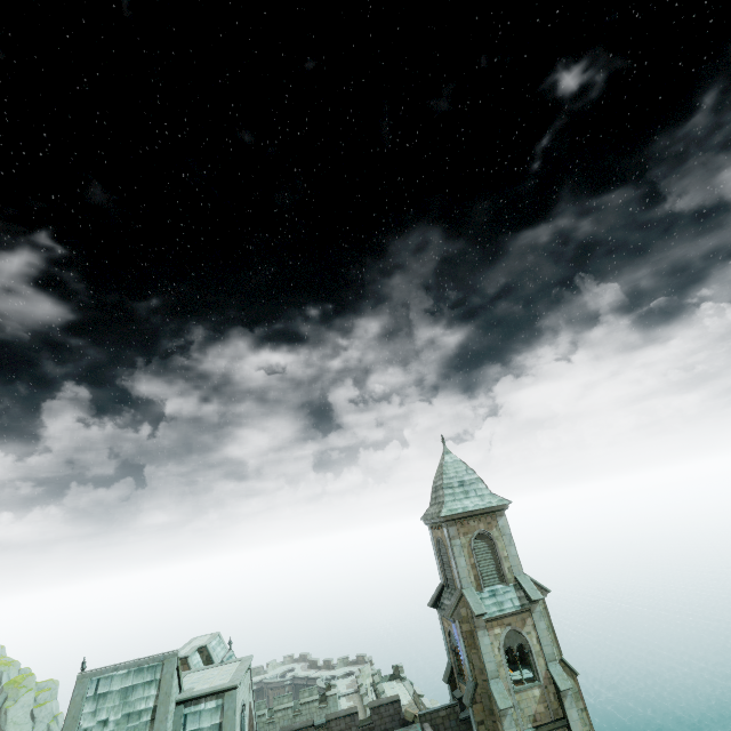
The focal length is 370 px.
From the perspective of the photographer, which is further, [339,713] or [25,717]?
[25,717]

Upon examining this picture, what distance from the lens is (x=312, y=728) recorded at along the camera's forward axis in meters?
25.8

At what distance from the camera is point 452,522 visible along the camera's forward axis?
2748cm

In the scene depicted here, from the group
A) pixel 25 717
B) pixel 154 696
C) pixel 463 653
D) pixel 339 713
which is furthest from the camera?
pixel 25 717

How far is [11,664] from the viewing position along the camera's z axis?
6900 centimetres

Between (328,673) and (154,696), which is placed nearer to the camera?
(154,696)

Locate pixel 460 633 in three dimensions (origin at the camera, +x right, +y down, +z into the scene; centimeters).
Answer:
(642, 1802, 2459)

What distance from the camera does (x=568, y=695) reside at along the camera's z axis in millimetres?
22688

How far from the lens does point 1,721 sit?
58.9 metres

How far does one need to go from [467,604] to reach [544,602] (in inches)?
227

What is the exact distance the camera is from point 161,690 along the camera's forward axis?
21.5 metres

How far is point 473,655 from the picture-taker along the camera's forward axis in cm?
2405

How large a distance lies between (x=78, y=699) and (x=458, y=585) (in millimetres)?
23996

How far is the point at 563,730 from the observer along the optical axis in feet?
73.3

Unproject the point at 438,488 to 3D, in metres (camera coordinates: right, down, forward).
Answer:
(6.06, 10.25, 30.52)

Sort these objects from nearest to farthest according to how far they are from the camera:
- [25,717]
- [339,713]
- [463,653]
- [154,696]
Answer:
[154,696] < [463,653] < [339,713] < [25,717]

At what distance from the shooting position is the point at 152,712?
20.8 m

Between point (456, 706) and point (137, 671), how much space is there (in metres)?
20.5

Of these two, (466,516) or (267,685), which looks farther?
(267,685)

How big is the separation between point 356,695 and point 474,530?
48.0 m

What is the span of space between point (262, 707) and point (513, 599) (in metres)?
36.2

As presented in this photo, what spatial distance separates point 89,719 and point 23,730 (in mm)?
68357

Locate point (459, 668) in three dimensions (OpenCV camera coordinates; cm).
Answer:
(681, 2191, 2641)
